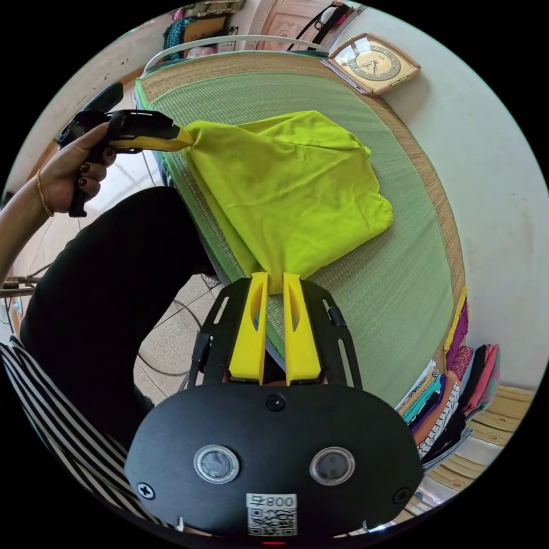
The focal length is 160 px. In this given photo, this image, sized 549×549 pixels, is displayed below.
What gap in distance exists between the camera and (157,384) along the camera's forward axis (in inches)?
30.78

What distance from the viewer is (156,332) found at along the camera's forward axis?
797 mm

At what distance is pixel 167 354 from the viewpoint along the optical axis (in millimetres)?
808

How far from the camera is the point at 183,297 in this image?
838mm

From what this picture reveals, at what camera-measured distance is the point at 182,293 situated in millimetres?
834

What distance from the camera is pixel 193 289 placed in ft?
2.790

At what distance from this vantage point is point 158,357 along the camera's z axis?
2.603ft
